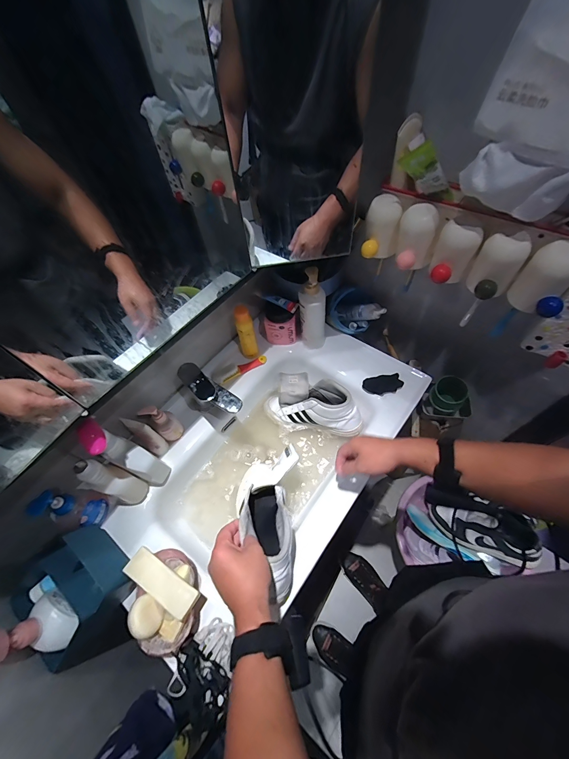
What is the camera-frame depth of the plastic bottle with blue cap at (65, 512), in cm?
61.4
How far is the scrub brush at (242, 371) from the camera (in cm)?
85.3
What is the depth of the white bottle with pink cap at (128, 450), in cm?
62.2
